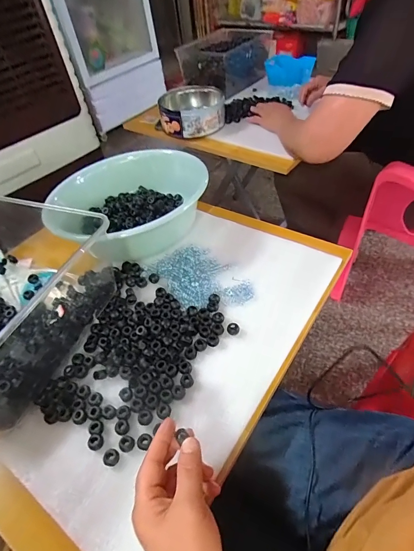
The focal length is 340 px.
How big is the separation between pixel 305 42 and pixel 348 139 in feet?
7.01

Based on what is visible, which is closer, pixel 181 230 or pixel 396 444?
pixel 396 444

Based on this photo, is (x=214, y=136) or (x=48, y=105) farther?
(x=48, y=105)

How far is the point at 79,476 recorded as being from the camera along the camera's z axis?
37.4cm

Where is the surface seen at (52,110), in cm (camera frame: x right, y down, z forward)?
(-50.3, -53.6, 109.5)

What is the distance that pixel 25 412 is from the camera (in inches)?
17.13

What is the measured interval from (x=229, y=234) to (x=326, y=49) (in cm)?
239.1

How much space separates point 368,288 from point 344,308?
12.2cm

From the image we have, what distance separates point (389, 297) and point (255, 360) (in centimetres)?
80.9

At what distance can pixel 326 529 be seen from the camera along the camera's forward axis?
37.7cm

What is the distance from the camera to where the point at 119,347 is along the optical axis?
46.8 centimetres

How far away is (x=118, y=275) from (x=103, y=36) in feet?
5.83

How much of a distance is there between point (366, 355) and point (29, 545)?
882 millimetres

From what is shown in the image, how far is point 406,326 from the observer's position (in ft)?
3.28

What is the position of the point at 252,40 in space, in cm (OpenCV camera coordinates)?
(14.5, -75.1, 107.7)

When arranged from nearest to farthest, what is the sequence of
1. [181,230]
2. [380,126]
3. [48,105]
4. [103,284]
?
[103,284] < [181,230] < [380,126] < [48,105]

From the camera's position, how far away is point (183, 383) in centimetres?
43.6

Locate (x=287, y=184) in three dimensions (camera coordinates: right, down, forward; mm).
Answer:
(219, -246, 914)

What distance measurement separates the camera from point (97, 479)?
1.218ft

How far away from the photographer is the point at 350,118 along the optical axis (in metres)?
0.63

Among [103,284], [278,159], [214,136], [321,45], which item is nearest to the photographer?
[103,284]

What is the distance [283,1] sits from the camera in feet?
7.00

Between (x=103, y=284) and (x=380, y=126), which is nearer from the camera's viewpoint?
(x=103, y=284)
